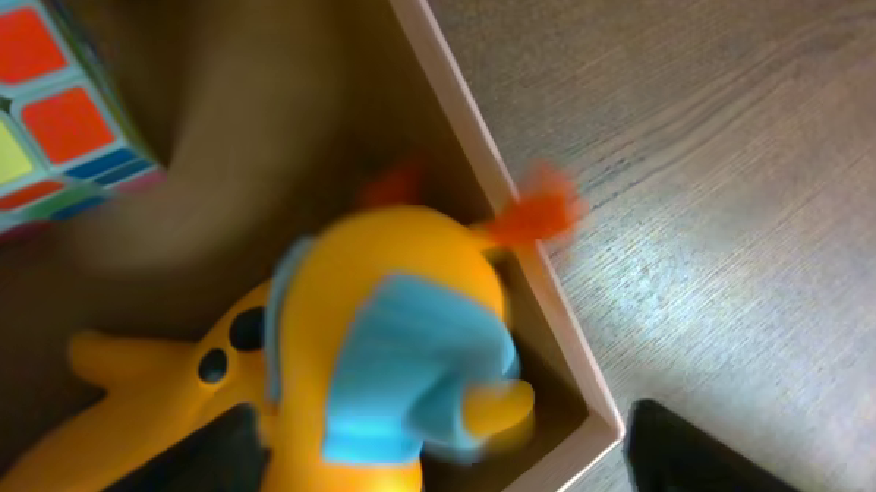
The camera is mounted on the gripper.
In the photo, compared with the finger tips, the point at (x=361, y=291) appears higher.
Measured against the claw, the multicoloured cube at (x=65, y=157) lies left.
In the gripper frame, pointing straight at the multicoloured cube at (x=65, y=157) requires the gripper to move up.
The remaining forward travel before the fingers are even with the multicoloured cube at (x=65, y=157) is 0.04 m.
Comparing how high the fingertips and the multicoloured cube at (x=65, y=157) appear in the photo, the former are lower.
